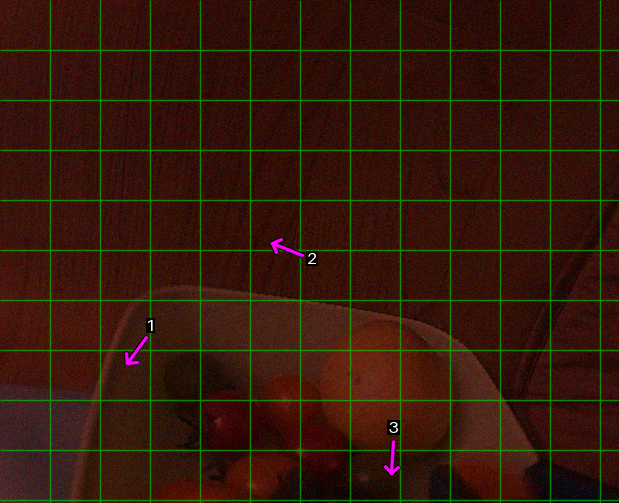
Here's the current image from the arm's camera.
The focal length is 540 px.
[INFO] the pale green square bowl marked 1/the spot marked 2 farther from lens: The spot marked 2.
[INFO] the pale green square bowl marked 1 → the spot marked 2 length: 0.098 metres.
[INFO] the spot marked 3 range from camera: 0.209 metres.
